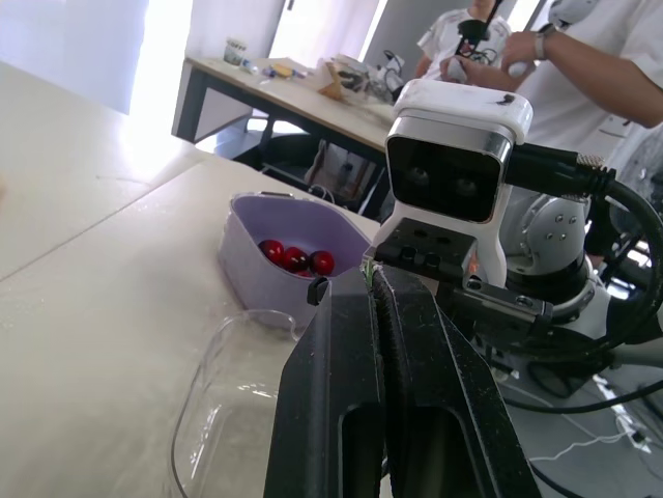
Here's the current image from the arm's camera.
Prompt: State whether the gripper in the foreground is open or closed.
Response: Closed

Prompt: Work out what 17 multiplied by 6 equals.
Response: 17 multiplied by 6 equals 102.

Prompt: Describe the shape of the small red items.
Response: Round, like small balls

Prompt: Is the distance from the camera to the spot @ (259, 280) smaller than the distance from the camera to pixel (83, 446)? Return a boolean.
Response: false

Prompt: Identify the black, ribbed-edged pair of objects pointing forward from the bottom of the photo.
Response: They are the jaws of the gripper.

